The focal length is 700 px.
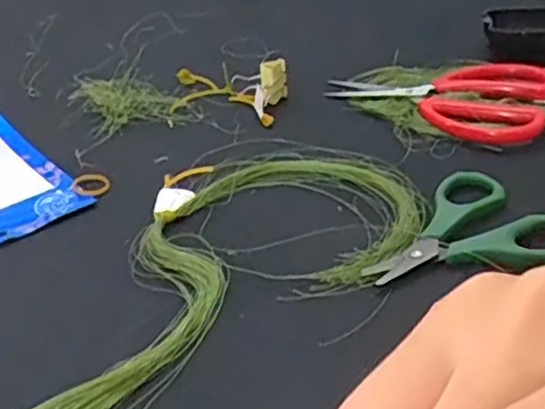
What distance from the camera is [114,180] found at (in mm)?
390

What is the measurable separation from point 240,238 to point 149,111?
0.494ft

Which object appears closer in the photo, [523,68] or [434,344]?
[434,344]

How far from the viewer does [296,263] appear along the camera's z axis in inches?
12.26

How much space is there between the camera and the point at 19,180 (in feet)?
1.27

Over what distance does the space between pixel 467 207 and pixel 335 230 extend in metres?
0.06

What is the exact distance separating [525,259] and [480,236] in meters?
0.02

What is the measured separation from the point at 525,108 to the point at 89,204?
251 millimetres

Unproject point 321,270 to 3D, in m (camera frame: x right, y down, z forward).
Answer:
(0.021, 0.029, 0.306)

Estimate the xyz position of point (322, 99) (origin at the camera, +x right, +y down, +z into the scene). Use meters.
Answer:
(0.033, -0.069, 0.453)

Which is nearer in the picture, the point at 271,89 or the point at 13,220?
the point at 13,220

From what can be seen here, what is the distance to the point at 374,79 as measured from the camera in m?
0.47

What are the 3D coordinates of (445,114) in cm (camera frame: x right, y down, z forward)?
(10.2, -5.3, 41.2)

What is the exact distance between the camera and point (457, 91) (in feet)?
1.42

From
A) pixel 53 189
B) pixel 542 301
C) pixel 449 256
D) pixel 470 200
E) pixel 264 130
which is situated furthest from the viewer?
pixel 264 130

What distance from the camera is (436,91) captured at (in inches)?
17.20

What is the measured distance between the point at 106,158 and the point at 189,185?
67 millimetres

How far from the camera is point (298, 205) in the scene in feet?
1.17

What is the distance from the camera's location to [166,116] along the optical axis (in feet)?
1.45

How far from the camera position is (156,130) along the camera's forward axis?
0.43 metres

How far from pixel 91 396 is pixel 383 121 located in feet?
0.81

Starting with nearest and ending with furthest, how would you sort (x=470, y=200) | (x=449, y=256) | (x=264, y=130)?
(x=449, y=256), (x=470, y=200), (x=264, y=130)

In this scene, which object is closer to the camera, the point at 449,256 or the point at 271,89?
the point at 449,256
